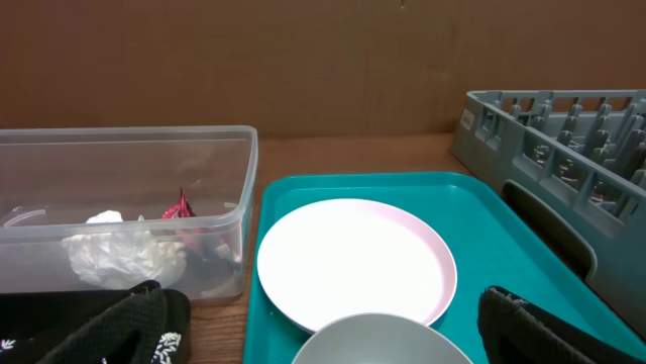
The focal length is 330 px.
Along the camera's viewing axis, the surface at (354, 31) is 20.7 inches out.
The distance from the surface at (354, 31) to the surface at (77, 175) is 17.2 inches.
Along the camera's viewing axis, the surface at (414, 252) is 13.3 inches out.
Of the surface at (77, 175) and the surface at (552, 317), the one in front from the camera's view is the surface at (552, 317).
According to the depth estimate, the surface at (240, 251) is 10.4 inches from the camera.
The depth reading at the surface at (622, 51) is 23.9 inches.
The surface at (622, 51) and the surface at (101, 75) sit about 36.2 inches from each other.
